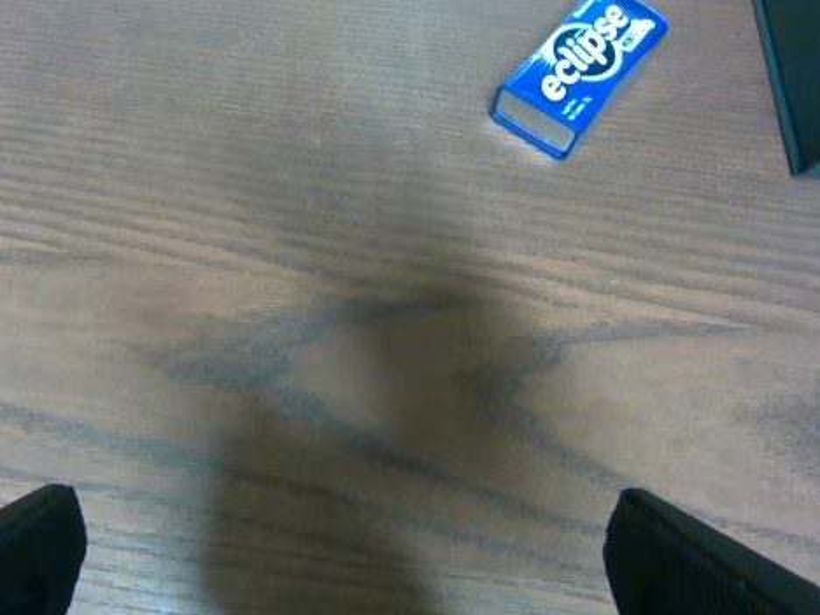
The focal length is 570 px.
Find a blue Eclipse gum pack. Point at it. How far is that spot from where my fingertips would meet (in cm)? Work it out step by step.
Where the fingertips would meet: pixel (336, 518), depth: about 9.5 cm
Blue Eclipse gum pack: pixel (549, 102), depth: about 22.6 cm
Forward = object depth - fingertip depth = 22.6 - 9.5 = 13.1 cm
Right of the fingertips: about 8.4 cm
Down from the fingertips: about -11.9 cm
Total distance = sqrt(forward^2 + right^2 + down^2) = sqrt(13.1^2 + 8.4^2 + (-11.9)^2) = 19.6 cm
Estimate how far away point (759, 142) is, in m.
0.24
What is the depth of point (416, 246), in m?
0.23
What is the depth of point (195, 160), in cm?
24.1
